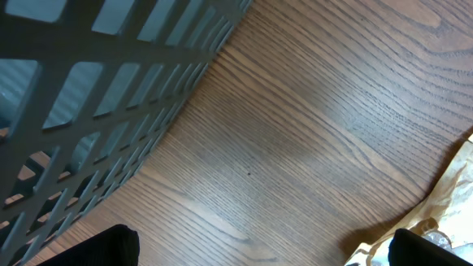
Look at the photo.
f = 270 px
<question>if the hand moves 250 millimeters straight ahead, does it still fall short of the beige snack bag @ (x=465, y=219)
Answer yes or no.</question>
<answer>No</answer>
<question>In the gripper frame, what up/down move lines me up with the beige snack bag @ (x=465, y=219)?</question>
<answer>87 millimeters down</answer>
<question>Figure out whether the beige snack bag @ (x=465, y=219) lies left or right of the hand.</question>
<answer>Right</answer>
